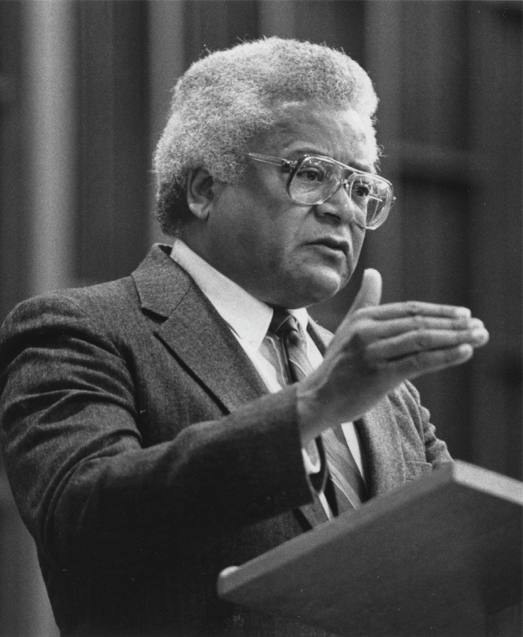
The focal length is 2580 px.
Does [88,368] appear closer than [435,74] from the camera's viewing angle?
Yes

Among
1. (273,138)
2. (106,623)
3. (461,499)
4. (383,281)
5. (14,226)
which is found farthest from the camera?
(383,281)

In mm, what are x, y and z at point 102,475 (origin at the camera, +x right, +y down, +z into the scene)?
(-264, 260, 4270)

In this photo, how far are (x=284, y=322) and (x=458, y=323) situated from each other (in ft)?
7.17

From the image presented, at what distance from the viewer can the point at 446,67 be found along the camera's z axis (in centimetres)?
1667

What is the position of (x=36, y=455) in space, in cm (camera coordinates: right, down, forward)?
(-40, 25, 463)

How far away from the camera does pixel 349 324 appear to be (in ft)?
12.9

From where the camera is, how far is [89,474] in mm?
4328

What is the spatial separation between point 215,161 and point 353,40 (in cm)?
973

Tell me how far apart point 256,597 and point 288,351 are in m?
2.12

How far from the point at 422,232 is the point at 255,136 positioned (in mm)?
10338

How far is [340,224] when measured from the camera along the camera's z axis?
236 inches

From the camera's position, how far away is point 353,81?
250 inches

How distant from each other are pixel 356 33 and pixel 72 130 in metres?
3.87

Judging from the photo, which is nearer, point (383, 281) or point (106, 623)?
point (106, 623)

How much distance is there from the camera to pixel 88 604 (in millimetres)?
4875

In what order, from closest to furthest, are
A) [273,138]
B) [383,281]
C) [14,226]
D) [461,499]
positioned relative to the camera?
[461,499] → [273,138] → [14,226] → [383,281]

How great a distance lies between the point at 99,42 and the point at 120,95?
1.24ft

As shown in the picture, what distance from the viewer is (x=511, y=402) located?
16.4 meters

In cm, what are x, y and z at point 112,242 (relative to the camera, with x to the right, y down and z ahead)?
(-73, -37, 1268)

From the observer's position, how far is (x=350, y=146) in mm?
6117

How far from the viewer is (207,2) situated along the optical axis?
13.6 meters

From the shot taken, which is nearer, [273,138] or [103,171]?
[273,138]
